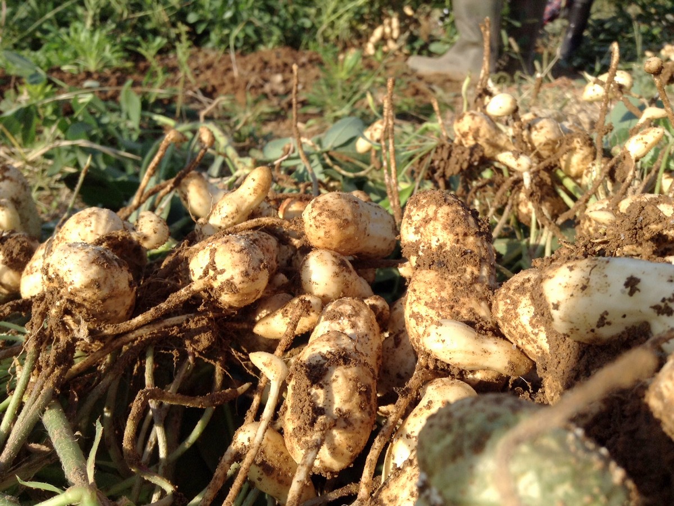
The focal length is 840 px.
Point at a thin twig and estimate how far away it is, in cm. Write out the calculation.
Pixel: (390, 428)
Endpoints: (358, 500), (425, 355)
Apparent size = √((425 − 358)² + (500 − 355)²) = 160 px
Physical size ≈ 3.4 cm
Depth = focal length × physical size / apparent size = 840 × 3.4 / 160 = 17.9 cm
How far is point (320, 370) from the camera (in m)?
0.185
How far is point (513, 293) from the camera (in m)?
0.186
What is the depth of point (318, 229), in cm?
21.3
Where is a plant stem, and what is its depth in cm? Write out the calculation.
Pixel: (65, 444)
Endpoints: (49, 402), (82, 486)
Apparent size = √((82 − 49)² + (486 − 402)²) = 90 px
Physical size ≈ 1.9 cm
Depth = focal length × physical size / apparent size = 840 × 1.9 / 90 = 17.7 cm
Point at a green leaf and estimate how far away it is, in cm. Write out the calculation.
Pixel: (94, 451)
Endpoints: (89, 482), (100, 418)
Apparent size = √((100 − 89)² + (482 − 418)²) = 65 px
Physical size ≈ 1.3 cm
Depth = focal length × physical size / apparent size = 840 × 1.3 / 65 = 16.8 cm
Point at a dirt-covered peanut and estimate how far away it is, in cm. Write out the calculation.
Pixel: (329, 398)
Endpoints: (324, 472), (335, 330)
Apparent size = √((335 − 324)² + (472 − 330)²) = 142 px
Physical size ≈ 3.1 cm
Depth = focal length × physical size / apparent size = 840 × 3.1 / 142 = 18.3 cm
